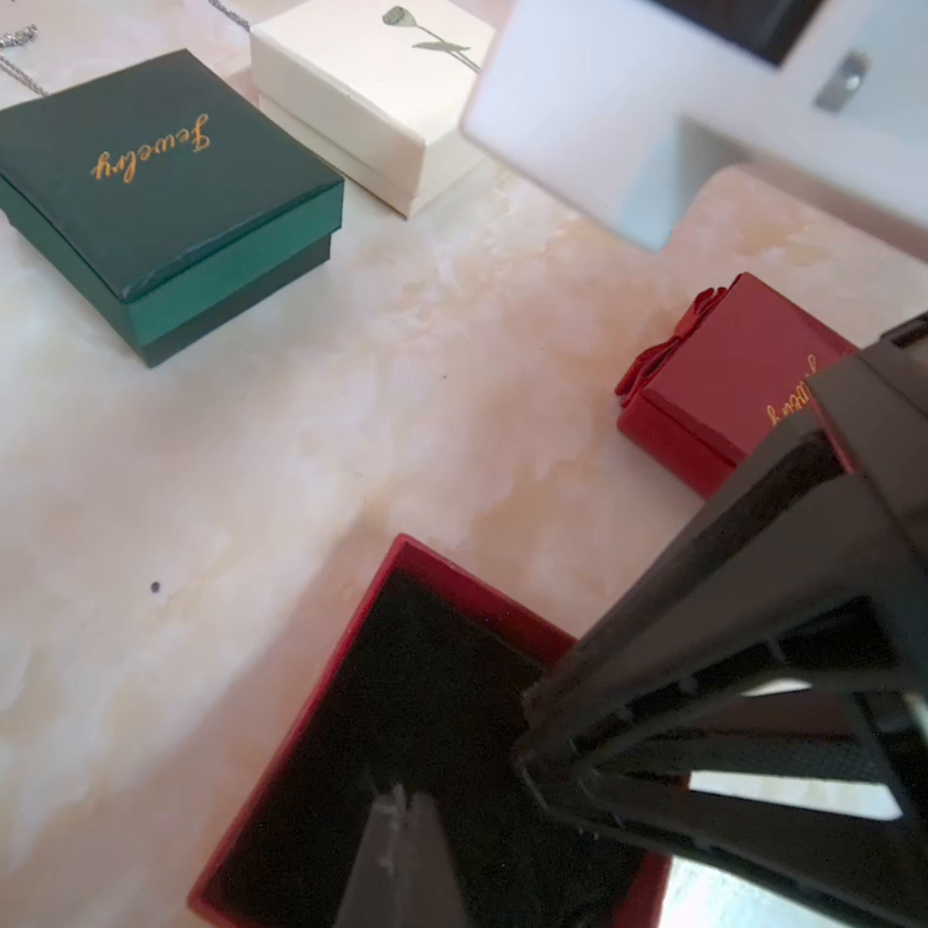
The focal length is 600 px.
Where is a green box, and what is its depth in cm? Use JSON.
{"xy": [154, 190], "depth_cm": 18.1}
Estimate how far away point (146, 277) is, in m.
0.166
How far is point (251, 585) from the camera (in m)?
0.166
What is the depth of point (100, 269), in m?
0.165
